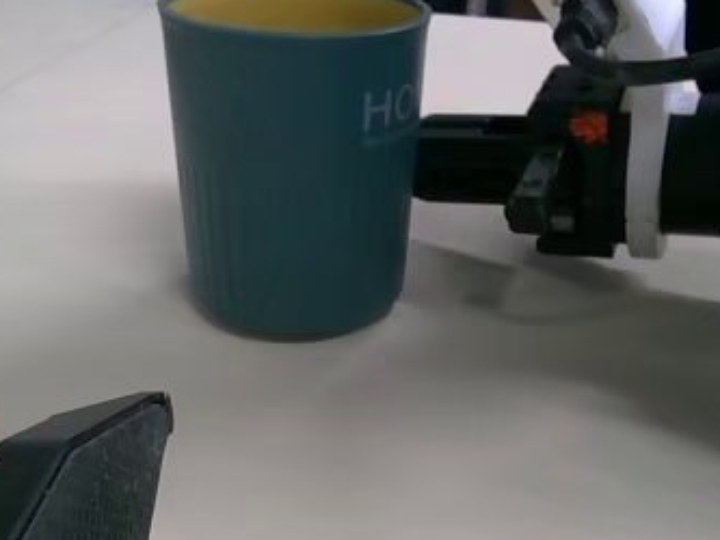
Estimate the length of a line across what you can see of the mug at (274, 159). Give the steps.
Physical size ~ 7.3 cm
Edges: (178, 159), (416, 159)
Apparent size = 416 - 178 = 238 px
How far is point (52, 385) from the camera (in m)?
0.255
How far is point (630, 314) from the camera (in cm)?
30.4
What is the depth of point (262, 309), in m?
0.274
